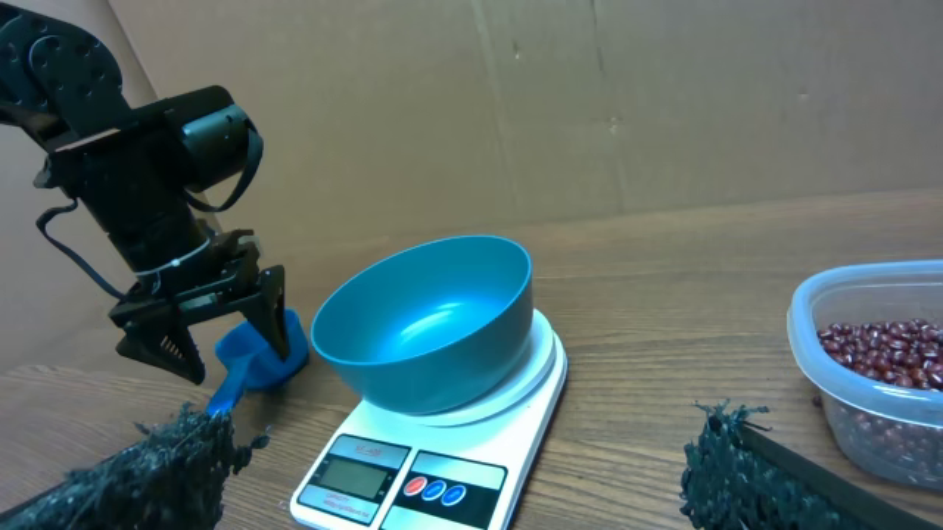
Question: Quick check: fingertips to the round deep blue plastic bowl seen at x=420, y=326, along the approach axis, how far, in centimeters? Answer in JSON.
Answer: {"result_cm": 29.1}

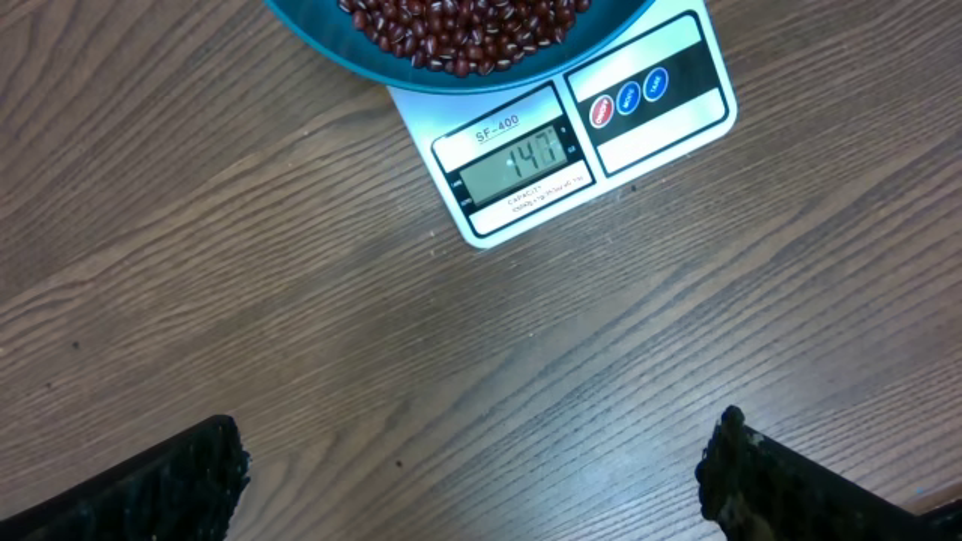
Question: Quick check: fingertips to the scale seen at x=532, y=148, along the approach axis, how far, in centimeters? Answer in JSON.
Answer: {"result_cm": 17.9}

